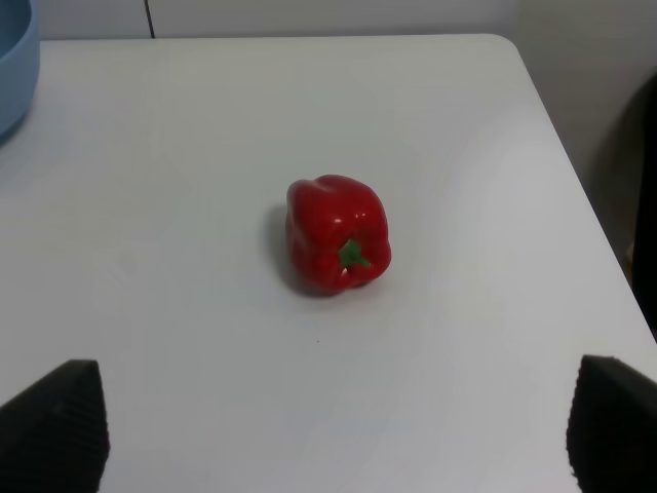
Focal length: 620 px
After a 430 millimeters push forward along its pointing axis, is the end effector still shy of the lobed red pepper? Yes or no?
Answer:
no
